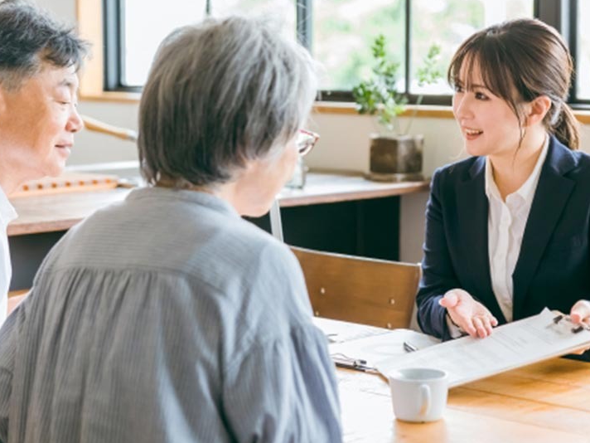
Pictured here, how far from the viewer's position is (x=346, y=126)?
445 cm

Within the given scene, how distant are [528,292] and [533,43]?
50cm

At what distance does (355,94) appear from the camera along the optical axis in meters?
4.24

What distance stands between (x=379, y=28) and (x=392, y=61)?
0.71 feet

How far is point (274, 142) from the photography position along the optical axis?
56.4 inches

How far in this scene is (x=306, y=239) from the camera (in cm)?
406

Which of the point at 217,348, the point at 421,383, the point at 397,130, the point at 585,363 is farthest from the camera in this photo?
the point at 397,130

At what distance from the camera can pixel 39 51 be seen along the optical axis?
6.90 feet

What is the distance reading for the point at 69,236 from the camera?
1484mm

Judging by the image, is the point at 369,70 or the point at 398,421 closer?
the point at 398,421

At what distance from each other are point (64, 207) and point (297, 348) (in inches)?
85.0

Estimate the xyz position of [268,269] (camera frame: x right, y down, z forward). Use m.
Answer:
(-0.03, 0.05, 1.36)

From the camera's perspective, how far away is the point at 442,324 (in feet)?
7.65

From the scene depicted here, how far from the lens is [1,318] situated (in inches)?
76.4

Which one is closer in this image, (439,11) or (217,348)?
(217,348)

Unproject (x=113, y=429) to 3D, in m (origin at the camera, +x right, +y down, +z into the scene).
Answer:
(-0.21, 0.24, 1.36)

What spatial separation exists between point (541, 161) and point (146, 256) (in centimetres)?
125

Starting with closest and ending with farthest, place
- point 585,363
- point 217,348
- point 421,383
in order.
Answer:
point 217,348, point 421,383, point 585,363

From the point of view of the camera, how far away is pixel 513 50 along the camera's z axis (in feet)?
7.88

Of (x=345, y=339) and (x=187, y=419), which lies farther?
(x=345, y=339)

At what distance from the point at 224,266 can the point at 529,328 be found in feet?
3.06

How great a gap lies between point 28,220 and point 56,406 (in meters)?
1.77

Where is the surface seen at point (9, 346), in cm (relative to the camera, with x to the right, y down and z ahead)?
(-37, 16, 156)
